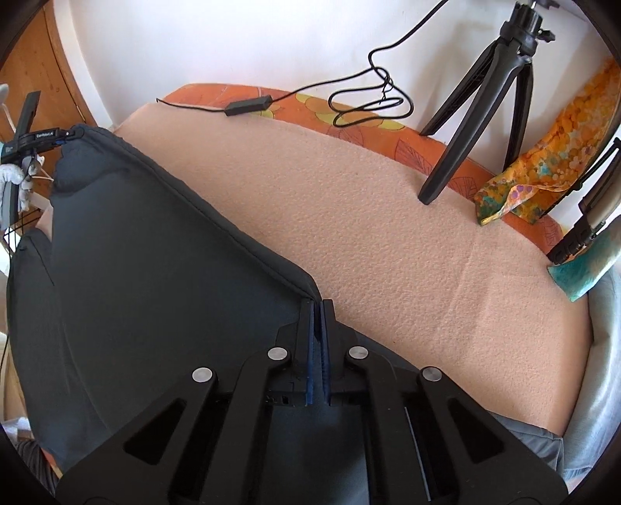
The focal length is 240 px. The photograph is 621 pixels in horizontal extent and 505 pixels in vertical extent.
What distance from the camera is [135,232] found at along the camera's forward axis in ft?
0.57

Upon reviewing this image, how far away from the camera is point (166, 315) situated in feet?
0.47

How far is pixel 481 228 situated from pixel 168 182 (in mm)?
288

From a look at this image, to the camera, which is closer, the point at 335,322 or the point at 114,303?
the point at 335,322

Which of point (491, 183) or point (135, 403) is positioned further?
point (491, 183)

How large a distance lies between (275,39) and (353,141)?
19.7 cm

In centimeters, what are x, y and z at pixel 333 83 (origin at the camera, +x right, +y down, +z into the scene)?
(2.6, -20.8, 26.0)

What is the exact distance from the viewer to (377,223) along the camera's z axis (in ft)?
0.60

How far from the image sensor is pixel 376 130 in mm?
246

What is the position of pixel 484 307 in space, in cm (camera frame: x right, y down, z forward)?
(13.0, 4.7, 14.5)

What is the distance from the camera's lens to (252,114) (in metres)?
0.27

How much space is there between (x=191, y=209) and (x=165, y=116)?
27.0 cm

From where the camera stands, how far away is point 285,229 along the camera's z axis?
18.1 centimetres

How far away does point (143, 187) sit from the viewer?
197 millimetres

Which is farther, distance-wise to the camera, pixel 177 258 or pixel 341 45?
pixel 341 45

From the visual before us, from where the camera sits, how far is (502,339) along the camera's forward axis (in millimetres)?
131

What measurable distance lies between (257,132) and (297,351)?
24.2 cm
